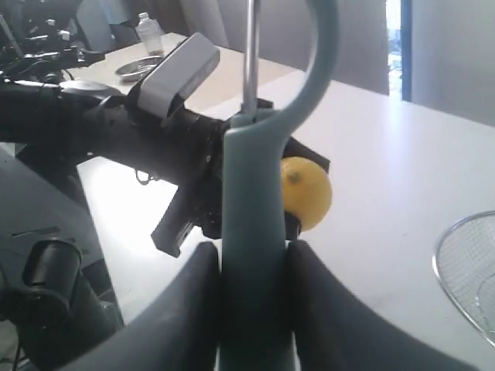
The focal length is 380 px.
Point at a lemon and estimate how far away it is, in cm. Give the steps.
Location: (306, 188)
Endpoints: (305, 158), (309, 229)
Size in the image = √((309 - 305)² + (229 - 158)²) = 71 px
True size ≈ 5.3 cm
Distance = focal length · true size / size in the image = 380 · 5.3 / 71 = 28.4 cm
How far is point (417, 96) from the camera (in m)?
1.236
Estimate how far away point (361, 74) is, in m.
1.352
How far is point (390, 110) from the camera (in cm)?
91.6
